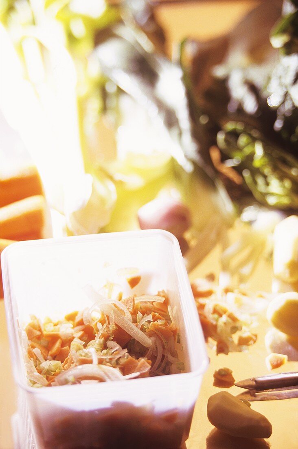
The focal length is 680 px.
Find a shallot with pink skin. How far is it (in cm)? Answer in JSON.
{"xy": [165, 216], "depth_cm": 53.8}
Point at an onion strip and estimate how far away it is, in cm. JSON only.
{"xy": [127, 325], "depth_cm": 38.8}
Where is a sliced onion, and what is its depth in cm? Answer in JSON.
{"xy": [89, 374], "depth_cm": 35.4}
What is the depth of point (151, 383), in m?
0.337
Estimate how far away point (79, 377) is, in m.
0.355
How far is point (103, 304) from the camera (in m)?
0.400
